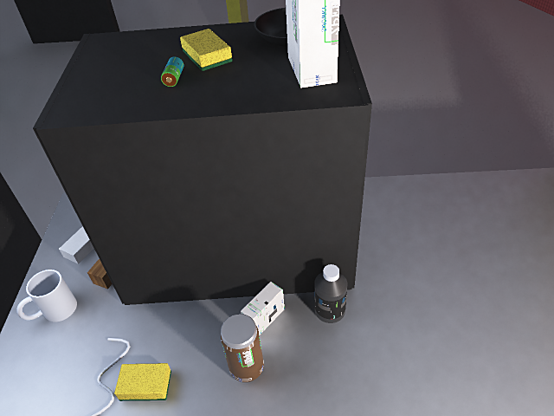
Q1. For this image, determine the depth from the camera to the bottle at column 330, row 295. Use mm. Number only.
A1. 901

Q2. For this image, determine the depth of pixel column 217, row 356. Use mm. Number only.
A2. 929

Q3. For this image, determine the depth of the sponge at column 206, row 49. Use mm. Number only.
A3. 790

